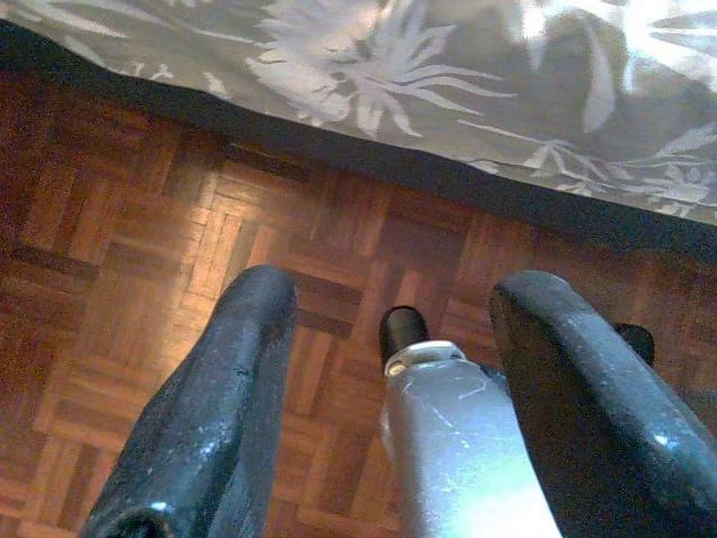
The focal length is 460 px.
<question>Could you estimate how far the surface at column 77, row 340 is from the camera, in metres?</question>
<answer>0.678 m</answer>
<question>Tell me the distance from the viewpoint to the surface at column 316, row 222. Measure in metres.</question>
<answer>0.683 m</answer>
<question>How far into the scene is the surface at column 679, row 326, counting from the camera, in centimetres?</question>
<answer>68.7 cm</answer>
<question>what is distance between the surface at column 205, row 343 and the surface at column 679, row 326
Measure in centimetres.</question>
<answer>81.1 cm</answer>
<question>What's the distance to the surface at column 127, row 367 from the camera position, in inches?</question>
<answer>26.7 in</answer>
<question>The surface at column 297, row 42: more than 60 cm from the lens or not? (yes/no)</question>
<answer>no</answer>
